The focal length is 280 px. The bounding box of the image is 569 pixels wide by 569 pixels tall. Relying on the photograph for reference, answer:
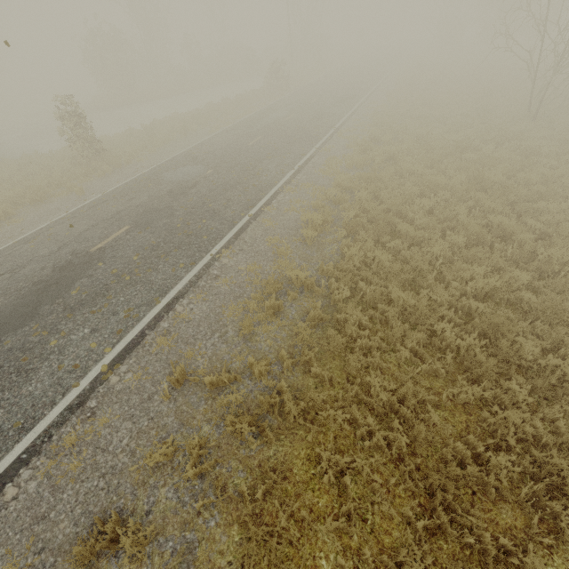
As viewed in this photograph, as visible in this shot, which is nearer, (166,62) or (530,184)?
(530,184)

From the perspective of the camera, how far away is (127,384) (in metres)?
5.66

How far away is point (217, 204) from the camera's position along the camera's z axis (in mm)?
10648

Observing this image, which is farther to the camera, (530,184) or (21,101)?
(21,101)

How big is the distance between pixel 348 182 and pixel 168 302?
8563mm

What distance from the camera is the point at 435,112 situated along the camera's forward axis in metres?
17.3

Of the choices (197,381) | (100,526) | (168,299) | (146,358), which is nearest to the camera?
(100,526)

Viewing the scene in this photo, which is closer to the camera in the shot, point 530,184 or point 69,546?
point 69,546

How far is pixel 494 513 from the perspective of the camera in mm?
3969

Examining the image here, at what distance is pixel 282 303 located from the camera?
657cm

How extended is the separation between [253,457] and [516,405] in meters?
4.42

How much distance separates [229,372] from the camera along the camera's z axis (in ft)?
18.6

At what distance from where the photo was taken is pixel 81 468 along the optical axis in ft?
15.1

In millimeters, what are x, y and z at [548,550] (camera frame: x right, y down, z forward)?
(3405, 3428, 3662)

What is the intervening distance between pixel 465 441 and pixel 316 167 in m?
11.8

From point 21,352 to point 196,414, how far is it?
4289mm

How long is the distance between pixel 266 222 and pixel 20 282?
23.9 feet

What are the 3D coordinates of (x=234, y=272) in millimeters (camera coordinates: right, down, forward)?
(-1411, -337, 7992)

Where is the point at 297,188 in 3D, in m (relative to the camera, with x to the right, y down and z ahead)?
(0.53, -3.97, 11.70)

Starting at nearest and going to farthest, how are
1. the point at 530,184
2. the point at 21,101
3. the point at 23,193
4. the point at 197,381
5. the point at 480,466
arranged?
the point at 480,466
the point at 197,381
the point at 530,184
the point at 23,193
the point at 21,101

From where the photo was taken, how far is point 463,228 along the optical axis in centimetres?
824

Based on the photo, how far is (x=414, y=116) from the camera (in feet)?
56.7

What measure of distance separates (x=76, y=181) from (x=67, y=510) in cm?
1497
